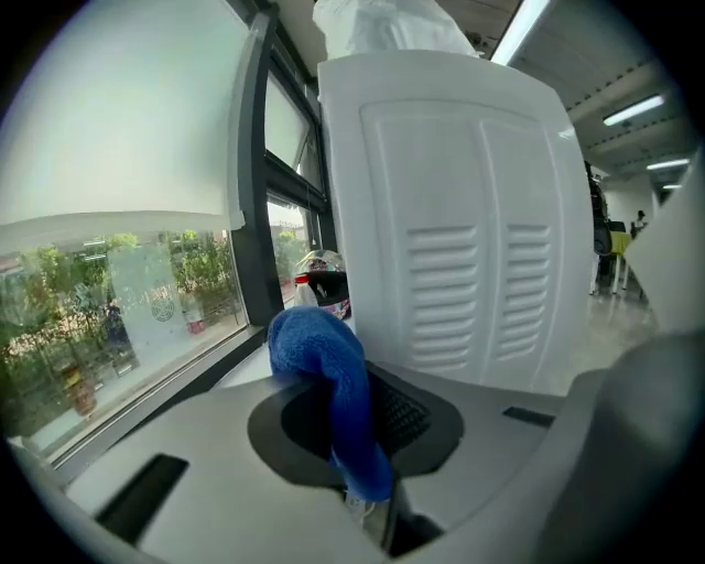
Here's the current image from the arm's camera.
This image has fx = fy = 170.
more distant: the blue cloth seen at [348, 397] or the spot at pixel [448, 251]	the spot at pixel [448, 251]
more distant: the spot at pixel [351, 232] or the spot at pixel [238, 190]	the spot at pixel [238, 190]
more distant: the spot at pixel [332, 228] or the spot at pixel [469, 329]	the spot at pixel [332, 228]
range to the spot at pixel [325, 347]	8.1 cm
